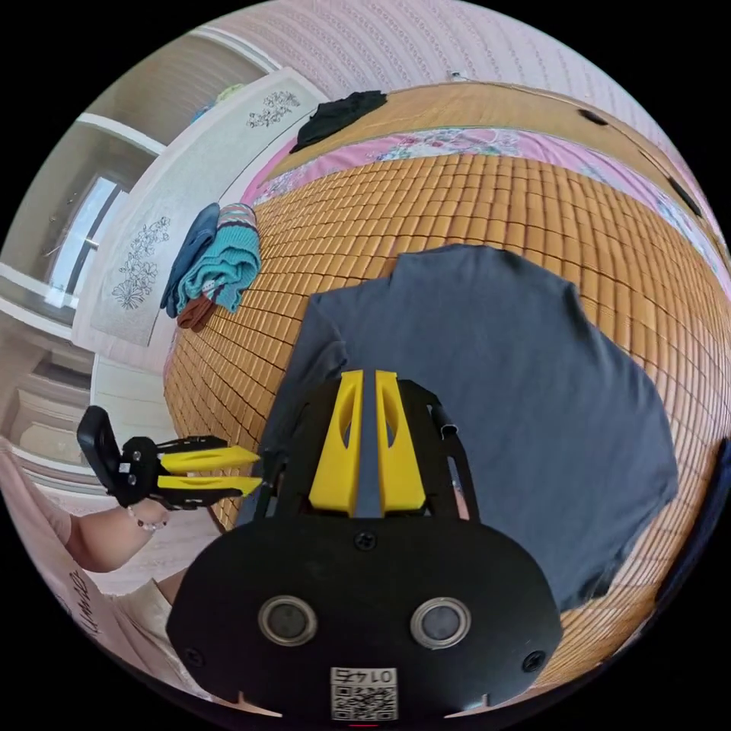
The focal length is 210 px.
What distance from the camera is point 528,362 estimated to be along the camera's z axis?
0.16 metres

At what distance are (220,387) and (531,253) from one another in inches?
20.67

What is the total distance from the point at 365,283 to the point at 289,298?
137mm

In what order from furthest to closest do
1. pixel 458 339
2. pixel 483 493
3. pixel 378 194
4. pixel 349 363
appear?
pixel 378 194, pixel 349 363, pixel 458 339, pixel 483 493

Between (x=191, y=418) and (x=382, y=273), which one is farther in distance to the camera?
(x=191, y=418)

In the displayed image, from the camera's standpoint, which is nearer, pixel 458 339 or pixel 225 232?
pixel 458 339

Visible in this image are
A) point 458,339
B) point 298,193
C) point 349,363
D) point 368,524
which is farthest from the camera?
point 298,193

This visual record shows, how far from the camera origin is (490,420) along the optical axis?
163 mm

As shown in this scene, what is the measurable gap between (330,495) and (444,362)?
0.16 metres

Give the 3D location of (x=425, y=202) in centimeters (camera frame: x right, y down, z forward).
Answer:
(8.3, -24.2, 23.8)

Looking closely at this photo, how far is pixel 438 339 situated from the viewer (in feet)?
0.65

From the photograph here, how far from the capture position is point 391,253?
0.25m

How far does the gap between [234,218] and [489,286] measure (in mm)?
536

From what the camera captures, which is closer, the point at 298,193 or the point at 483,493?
the point at 483,493

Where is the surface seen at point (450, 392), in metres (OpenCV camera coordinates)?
(0.076, 0.017, 0.184)

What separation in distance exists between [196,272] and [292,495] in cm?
51.9

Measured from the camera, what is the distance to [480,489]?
15.4 cm

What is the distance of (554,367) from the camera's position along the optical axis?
5.60 inches

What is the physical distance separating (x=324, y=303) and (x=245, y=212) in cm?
42.2

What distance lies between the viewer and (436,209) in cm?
22.7

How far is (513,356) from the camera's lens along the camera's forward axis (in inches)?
6.39

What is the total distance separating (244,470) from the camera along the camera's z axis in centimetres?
29.3

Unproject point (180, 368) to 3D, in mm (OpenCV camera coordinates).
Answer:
(-622, -17, 553)
